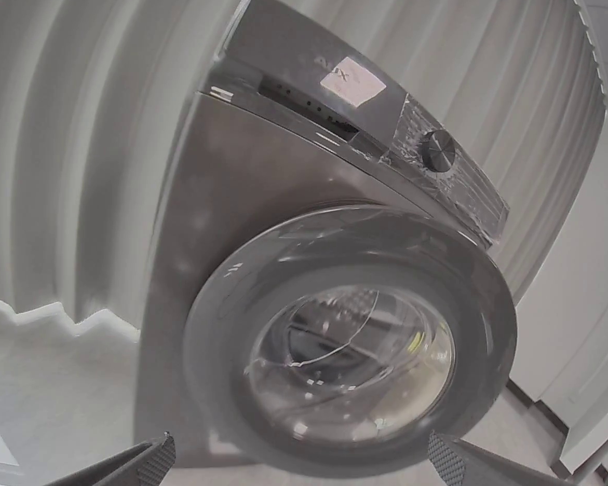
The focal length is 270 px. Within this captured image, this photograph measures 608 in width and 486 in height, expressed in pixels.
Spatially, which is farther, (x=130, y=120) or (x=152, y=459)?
(x=130, y=120)

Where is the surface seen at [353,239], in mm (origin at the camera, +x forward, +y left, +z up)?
(279, -51, 5)

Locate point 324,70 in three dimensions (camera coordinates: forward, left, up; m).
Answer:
(0.266, -0.021, 0.181)

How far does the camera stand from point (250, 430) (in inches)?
13.50

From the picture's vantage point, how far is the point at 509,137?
45.78 inches

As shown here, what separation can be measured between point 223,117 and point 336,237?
0.164 meters

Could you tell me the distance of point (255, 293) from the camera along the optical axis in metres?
0.299

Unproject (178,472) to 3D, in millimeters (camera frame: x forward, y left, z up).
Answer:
(433, 293, -513)

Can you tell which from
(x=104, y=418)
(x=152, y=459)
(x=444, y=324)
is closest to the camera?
(x=152, y=459)

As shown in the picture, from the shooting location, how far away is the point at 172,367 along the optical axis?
13.13 inches

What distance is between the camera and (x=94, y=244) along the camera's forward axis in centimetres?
66.6

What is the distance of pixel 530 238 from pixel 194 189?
229.4 centimetres

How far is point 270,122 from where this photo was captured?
272mm

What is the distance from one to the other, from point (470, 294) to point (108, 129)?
0.833 meters

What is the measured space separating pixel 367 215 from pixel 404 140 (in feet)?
0.446

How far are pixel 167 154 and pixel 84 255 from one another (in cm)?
38.1

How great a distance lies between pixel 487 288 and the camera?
28.3cm

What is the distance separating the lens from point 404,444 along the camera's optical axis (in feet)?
1.142

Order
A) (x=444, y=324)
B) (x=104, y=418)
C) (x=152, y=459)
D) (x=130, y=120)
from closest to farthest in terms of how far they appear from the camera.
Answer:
(x=152, y=459) → (x=444, y=324) → (x=104, y=418) → (x=130, y=120)

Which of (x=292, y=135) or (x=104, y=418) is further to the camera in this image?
(x=104, y=418)

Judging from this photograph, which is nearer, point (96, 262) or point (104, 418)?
point (104, 418)

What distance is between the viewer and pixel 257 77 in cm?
24.8

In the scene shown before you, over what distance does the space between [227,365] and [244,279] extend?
12.9cm
